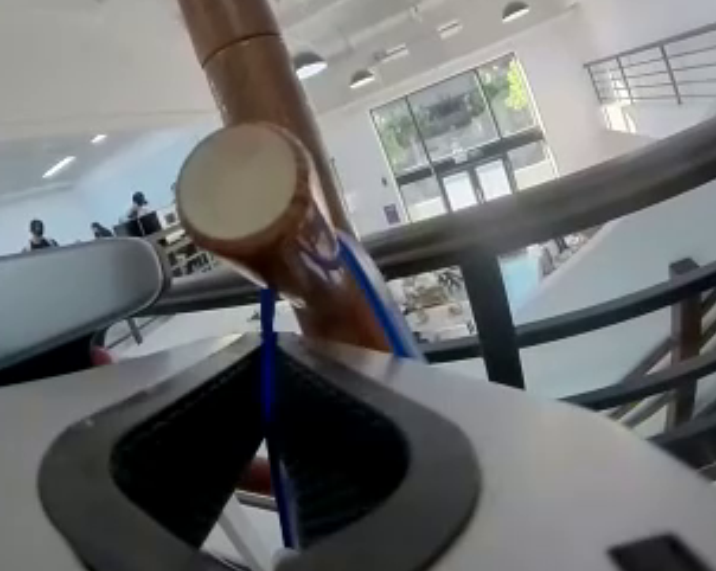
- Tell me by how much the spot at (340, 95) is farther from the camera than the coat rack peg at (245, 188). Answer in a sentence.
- That's about 5.57 metres.
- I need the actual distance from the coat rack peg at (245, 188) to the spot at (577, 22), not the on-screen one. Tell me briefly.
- About 7.13 metres, straight-line.
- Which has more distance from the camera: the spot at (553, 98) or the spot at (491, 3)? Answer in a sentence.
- The spot at (553, 98) is the more distant one.
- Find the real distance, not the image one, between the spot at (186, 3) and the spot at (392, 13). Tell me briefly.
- Approximately 6.17 metres.
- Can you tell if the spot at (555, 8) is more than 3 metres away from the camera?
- Yes
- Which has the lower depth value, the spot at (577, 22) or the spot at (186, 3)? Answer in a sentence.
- I'd say the spot at (186, 3).
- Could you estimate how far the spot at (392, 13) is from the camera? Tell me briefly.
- Maybe 4.64 metres.
